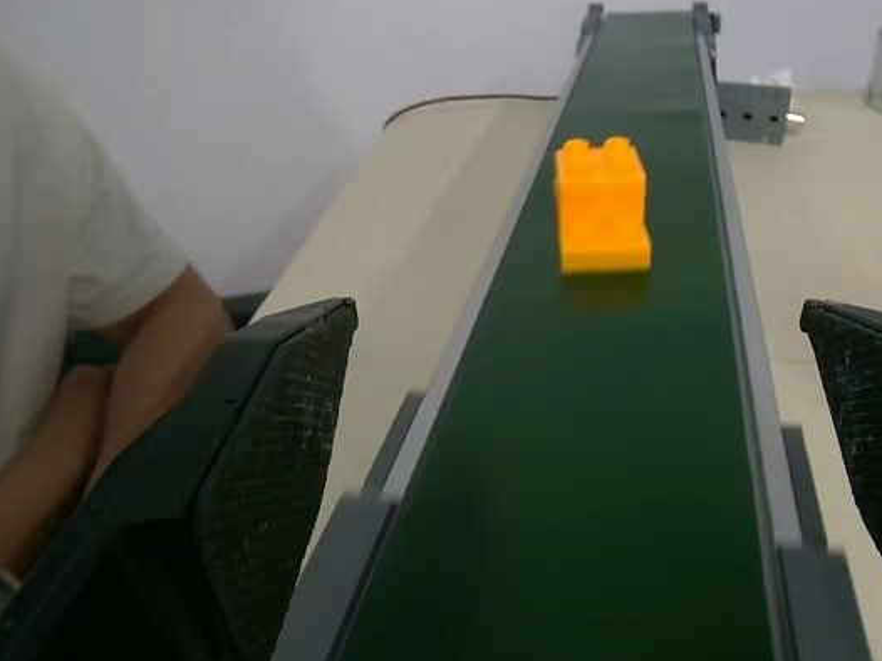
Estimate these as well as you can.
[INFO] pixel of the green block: Not in the image.
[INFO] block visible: Yes.
